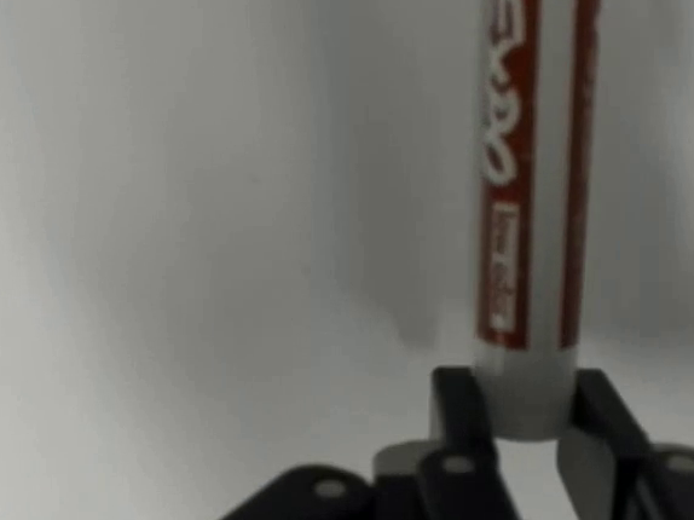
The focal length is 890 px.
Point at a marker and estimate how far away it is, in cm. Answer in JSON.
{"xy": [545, 335], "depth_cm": 14.1}
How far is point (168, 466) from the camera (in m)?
0.24
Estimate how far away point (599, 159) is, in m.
0.17
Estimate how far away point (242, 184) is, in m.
0.19
